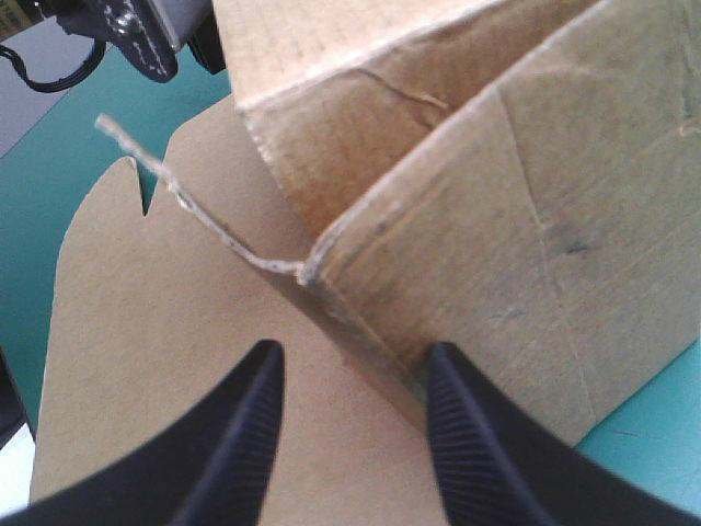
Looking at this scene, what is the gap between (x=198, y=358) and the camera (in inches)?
13.46

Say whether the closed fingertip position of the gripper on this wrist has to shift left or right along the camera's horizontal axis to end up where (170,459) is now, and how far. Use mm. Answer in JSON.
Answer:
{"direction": "left", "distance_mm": 25}

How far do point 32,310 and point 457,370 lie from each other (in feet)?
1.48

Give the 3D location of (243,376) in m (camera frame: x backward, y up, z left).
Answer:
(-0.099, -0.025, 0.019)

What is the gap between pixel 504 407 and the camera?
9.1 cm

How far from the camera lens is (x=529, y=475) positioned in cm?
7.1

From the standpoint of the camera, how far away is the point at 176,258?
1.328ft

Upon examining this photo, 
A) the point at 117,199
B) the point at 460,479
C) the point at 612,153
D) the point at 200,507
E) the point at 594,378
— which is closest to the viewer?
the point at 200,507

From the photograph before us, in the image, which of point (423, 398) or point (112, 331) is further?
point (112, 331)

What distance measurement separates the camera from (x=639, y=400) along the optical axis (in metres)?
0.22

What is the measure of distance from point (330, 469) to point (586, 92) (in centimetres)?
21.9

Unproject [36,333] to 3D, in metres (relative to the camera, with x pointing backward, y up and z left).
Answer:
(-0.433, -0.076, 0.248)

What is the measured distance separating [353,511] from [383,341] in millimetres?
171

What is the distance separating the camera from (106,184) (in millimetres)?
507

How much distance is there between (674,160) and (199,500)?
0.13 metres

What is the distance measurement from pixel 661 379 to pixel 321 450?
0.16 meters

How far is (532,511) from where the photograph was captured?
6.2 cm

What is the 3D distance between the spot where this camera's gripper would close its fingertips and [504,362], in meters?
0.05

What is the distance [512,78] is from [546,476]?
2.57 inches

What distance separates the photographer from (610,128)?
0.12 m

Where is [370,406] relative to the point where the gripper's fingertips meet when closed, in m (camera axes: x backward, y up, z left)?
(-0.151, -0.053, -0.009)

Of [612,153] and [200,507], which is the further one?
[612,153]

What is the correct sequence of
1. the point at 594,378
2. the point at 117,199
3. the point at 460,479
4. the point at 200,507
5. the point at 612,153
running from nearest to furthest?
1. the point at 200,507
2. the point at 460,479
3. the point at 612,153
4. the point at 594,378
5. the point at 117,199

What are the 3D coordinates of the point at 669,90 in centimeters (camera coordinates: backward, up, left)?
(-11.9, 3.2, -7.0)

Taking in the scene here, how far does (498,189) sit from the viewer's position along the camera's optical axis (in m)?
0.11

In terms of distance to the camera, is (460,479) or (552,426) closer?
(460,479)

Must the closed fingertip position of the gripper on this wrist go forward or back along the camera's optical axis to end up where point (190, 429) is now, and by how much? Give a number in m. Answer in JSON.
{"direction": "back", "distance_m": 0.040}
